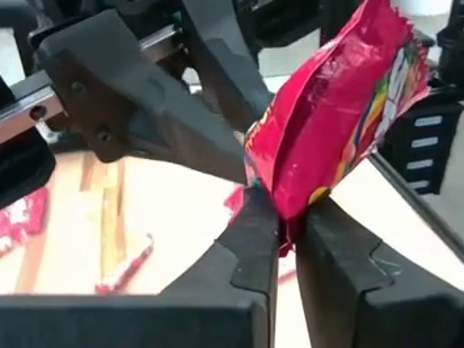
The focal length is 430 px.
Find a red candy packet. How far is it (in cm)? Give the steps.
Position in the image: (358, 83)
Endpoints: (270, 192), (409, 23)
Span in the image = √((409 - 270)² + (192 - 23)²) = 219 px
Actual span ≈ 4.7 cm
Depth = focal length · actual span / span in the image = 430 · 4.7 / 219 = 9.2 cm
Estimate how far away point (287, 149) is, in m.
0.092
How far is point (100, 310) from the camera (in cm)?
3.5
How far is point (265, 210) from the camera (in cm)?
9.1
